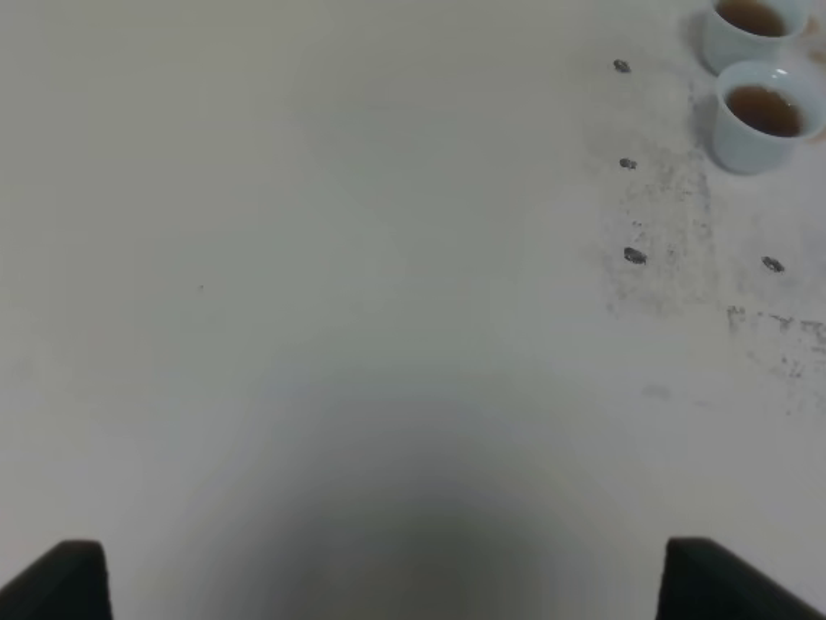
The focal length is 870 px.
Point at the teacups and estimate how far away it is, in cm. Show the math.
Position in the image: (766, 111)
Endpoints: (769, 64), (769, 169)
Apparent size = 169 − 64 = 105 px
True size ≈ 6.0 cm
Depth = focal length × true size ÷ apparent size = 870 × 6.0 ÷ 105 = 49.7 cm
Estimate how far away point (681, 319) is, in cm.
42.9
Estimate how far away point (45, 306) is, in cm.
39.6
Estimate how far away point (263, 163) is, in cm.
45.5
